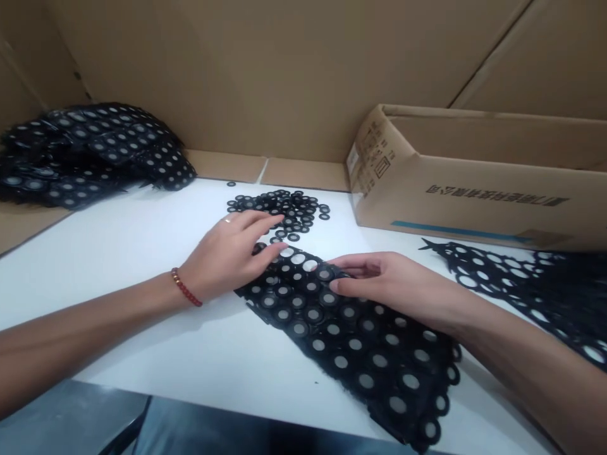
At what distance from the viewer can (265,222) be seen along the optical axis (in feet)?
0.712

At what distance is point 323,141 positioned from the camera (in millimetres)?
526

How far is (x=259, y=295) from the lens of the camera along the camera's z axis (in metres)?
0.223

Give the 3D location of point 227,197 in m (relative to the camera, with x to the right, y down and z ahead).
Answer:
(-0.144, -0.076, 0.358)

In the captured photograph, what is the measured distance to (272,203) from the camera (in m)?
0.341

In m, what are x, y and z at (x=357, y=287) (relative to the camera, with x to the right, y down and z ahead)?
(0.044, 0.070, 0.189)

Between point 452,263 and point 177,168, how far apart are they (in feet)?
1.587

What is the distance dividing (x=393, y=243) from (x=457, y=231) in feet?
0.324

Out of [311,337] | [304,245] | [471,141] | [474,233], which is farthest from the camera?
[471,141]

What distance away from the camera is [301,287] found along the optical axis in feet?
0.744

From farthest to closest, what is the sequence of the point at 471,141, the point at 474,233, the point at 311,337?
1. the point at 471,141
2. the point at 474,233
3. the point at 311,337

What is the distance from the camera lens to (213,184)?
0.388 meters

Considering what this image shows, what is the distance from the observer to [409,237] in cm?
36.0

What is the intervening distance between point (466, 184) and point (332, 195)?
0.640 feet

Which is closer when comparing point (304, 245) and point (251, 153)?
point (304, 245)

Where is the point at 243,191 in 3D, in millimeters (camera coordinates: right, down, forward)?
(-121, -96, 382)

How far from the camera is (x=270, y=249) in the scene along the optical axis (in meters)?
0.214

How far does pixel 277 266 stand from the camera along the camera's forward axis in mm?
254

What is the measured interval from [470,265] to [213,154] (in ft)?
1.900

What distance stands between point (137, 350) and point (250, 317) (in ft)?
0.349

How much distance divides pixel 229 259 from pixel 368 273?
151mm

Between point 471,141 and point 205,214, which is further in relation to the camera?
point 471,141
